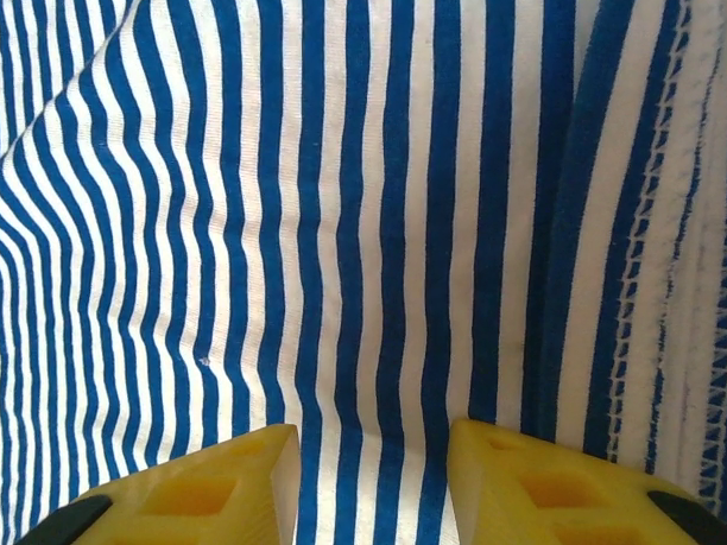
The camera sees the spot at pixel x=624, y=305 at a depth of 7 centimetres.
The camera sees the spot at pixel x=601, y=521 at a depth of 6 centimetres.
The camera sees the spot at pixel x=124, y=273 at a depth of 13 centimetres.
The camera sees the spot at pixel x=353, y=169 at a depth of 10 centimetres.
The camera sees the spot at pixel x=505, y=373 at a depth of 9 centimetres.
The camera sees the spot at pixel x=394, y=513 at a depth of 10 centimetres.
